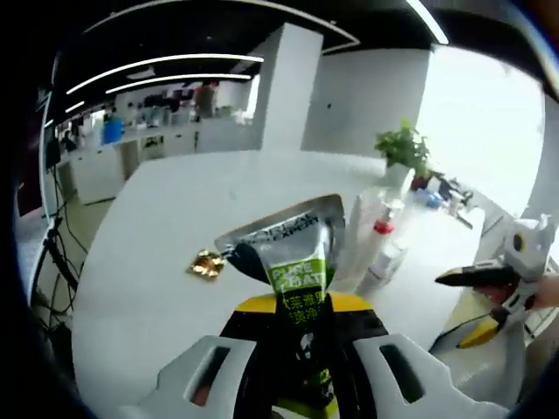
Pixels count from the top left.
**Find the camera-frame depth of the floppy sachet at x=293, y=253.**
0.117 m

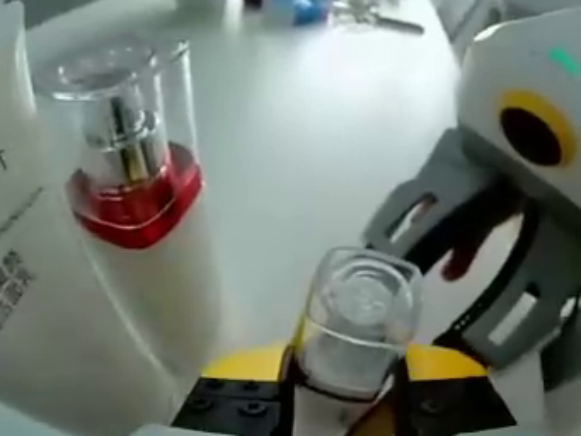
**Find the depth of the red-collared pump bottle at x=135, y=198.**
0.093 m

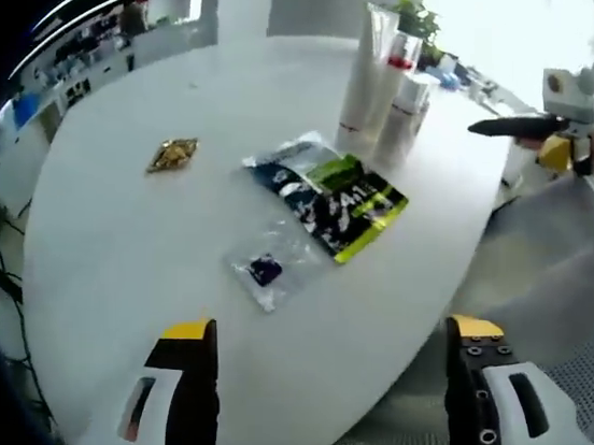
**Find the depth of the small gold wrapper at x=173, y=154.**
0.256 m

